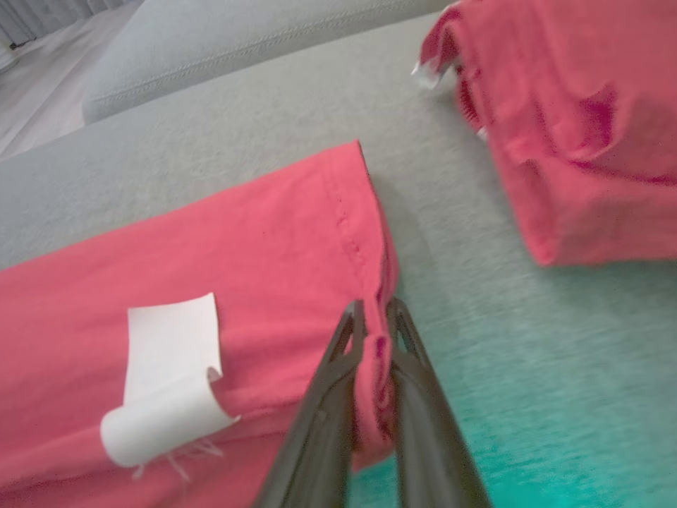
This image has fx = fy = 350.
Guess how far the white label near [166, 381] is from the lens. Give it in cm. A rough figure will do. Around 11 cm.
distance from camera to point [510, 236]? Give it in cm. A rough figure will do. Around 12 cm.
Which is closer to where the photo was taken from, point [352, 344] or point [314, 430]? Point [314, 430].
